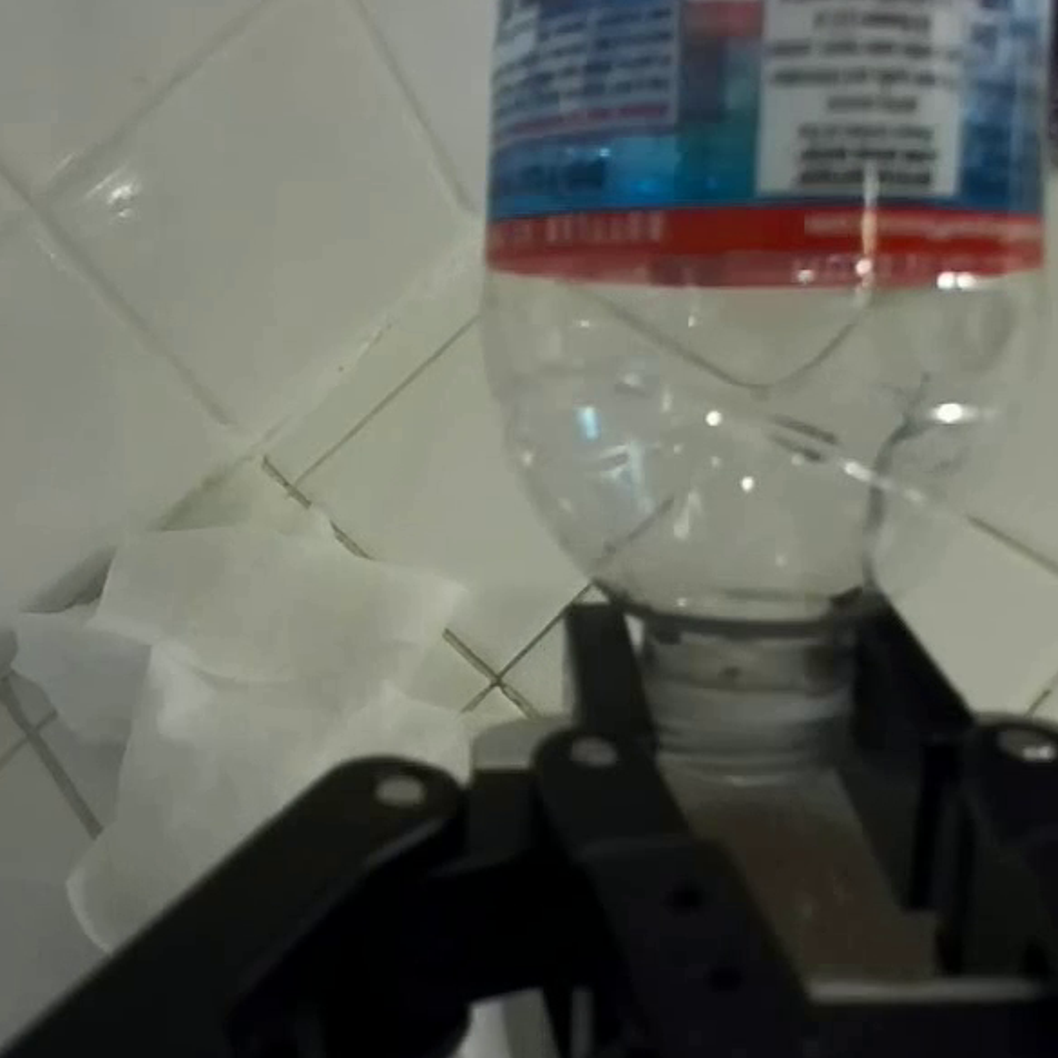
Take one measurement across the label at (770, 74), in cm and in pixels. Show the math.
Real span ≈ 5.7 cm
Edge pixels: (495, 74), (1044, 74)
Span in the image = 1044 − 495 = 549 px
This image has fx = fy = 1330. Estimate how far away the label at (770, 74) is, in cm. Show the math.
Distance from the camera = focal length × real span / span in the image = 1330 × 5.7 / 549 = 13.8 cm
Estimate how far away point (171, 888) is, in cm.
32.1
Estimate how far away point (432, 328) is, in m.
0.437
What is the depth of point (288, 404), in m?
0.436
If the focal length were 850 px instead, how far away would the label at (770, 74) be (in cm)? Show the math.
Distance from the camera = focal length × real span / span in the image = 850 × 5.7 / 549 = 8.8 cm
